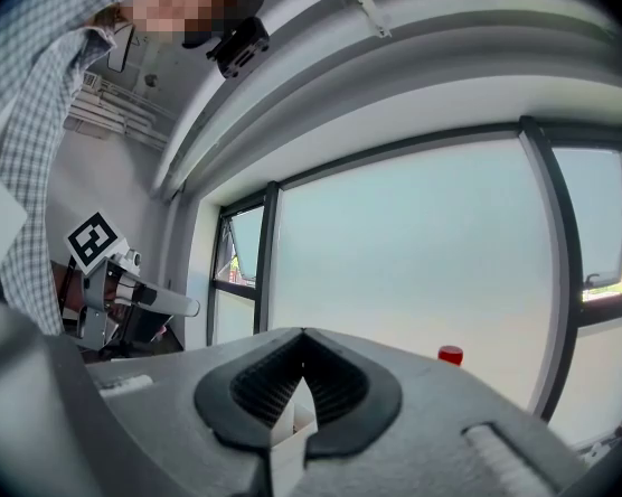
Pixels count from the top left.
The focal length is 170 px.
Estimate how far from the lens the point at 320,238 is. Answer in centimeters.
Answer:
~104 centimetres
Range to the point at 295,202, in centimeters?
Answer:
~121 centimetres
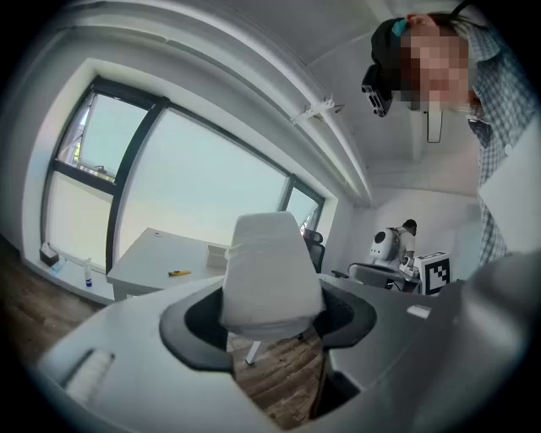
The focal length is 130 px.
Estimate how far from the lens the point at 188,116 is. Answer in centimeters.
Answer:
~86 centimetres
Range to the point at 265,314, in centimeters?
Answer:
~7 centimetres
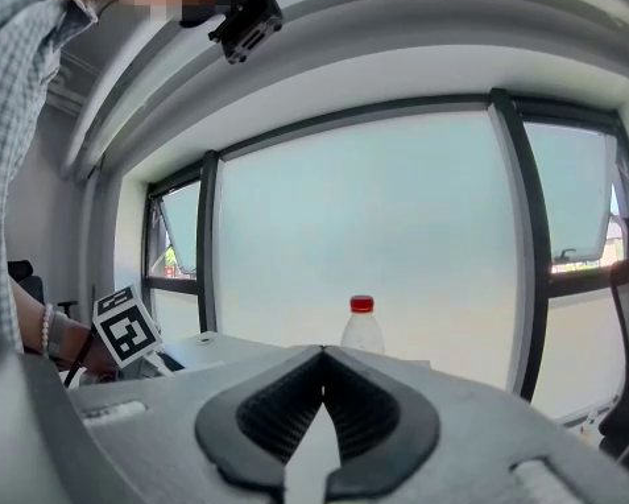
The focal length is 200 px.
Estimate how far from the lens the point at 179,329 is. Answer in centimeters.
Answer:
~135 centimetres
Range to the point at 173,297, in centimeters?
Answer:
~137 centimetres
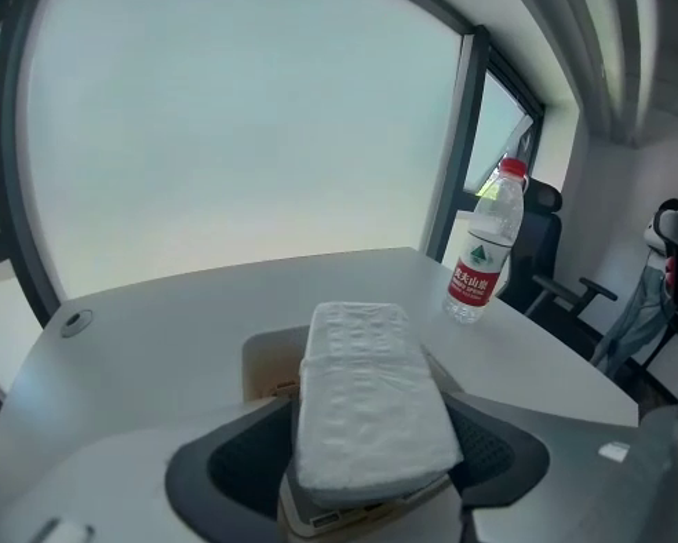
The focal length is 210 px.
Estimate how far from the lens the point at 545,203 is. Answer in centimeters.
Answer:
~82 centimetres
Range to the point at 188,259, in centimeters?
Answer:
~63 centimetres
